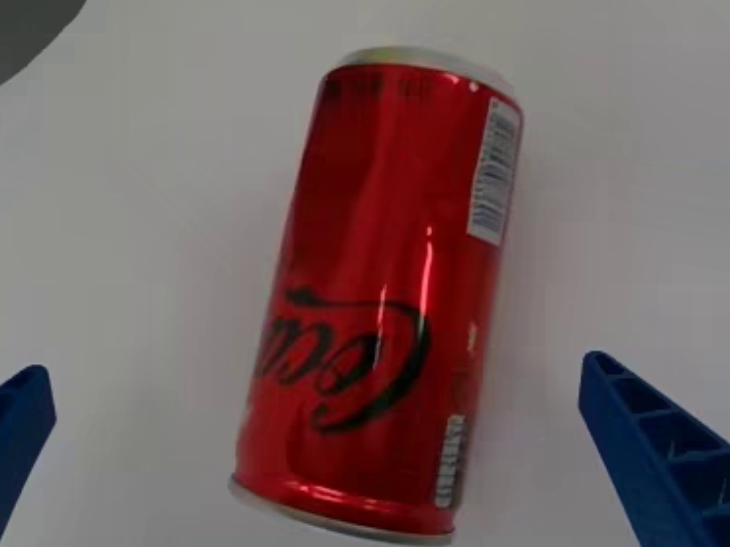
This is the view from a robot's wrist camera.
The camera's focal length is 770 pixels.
> What's the depth of the can at <381, 295> in this frame?
0.161 metres
> How wide must the gripper open to fit around the can at <381, 295>?
0.049 metres
> Length of the can at <381, 295> (longest side)?
0.102 metres
